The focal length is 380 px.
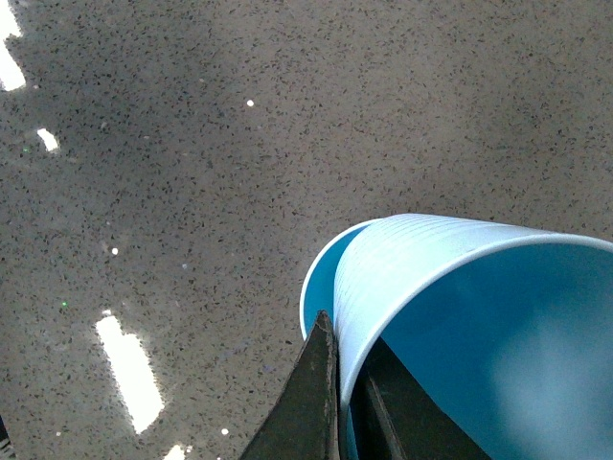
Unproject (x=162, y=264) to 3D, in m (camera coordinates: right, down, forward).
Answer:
(-0.087, 0.018, 0.229)

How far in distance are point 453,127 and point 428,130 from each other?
16 millimetres

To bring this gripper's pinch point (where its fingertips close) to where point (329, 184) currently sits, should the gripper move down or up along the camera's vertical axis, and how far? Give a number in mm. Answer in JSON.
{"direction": "up", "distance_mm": 53}

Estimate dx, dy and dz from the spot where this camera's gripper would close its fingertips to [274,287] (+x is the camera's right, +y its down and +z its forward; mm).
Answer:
(-27, 9, 131)

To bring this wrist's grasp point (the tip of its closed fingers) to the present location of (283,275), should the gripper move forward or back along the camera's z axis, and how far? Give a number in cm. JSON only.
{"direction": "forward", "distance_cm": 13.2}

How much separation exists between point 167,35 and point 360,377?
242mm

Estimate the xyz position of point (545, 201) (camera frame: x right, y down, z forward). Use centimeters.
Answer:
(15.4, -2.1, 24.3)

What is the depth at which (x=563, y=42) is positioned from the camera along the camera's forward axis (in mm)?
249

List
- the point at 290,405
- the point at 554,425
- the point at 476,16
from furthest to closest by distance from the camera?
the point at 476,16 > the point at 554,425 > the point at 290,405

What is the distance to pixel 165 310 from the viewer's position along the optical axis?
0.23m

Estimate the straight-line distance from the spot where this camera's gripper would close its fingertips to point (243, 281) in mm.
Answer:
138

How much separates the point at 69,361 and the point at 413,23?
0.30m

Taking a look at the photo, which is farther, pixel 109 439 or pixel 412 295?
pixel 109 439

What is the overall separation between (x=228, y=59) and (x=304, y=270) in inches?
5.50

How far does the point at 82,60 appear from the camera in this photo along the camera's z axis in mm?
232

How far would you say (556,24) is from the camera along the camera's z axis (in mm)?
250

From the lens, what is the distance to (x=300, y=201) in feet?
0.77

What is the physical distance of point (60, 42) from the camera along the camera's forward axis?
0.23 m

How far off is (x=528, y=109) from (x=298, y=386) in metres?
0.25

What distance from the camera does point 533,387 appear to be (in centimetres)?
12.5

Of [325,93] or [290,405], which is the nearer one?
[290,405]

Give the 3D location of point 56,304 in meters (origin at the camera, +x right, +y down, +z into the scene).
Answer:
(-0.149, 0.042, 0.225)

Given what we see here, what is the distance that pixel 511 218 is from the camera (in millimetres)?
242

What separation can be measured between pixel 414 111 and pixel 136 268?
197 mm

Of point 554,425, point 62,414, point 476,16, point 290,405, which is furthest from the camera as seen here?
point 476,16

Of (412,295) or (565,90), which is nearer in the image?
(412,295)

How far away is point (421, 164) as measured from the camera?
240mm
